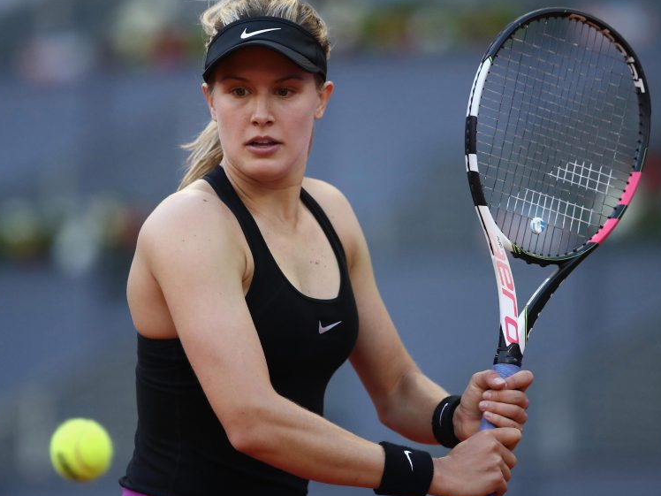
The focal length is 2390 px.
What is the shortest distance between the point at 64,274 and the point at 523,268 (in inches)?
151

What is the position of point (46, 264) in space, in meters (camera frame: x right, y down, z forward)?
(-2.08, 0.12, 17.53)

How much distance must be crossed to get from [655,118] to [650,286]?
4.35 feet

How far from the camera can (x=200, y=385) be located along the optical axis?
5.20 m

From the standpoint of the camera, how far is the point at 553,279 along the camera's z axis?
621 cm

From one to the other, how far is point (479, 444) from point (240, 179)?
31.9 inches

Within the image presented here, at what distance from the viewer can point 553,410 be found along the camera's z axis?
15221 mm

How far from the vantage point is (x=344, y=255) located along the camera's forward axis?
19.1 ft

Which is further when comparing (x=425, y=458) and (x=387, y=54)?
(x=387, y=54)

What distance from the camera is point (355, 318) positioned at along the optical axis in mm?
5598

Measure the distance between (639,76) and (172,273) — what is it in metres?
1.92

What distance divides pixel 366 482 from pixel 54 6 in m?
14.2

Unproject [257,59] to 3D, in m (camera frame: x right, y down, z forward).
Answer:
(-0.16, -0.41, 5.23)

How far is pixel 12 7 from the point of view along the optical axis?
1906 cm

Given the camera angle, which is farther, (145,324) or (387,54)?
(387,54)

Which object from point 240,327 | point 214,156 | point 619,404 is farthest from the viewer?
point 619,404

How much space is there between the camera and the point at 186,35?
18.2m

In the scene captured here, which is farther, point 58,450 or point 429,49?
point 429,49

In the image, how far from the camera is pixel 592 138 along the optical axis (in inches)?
483

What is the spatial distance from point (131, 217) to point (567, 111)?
4856mm

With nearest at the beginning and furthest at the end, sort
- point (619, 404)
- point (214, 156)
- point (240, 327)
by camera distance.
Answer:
point (240, 327) < point (214, 156) < point (619, 404)

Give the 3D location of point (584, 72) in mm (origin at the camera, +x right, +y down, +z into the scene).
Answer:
(1399, -968, 13186)

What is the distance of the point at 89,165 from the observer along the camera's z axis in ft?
58.2
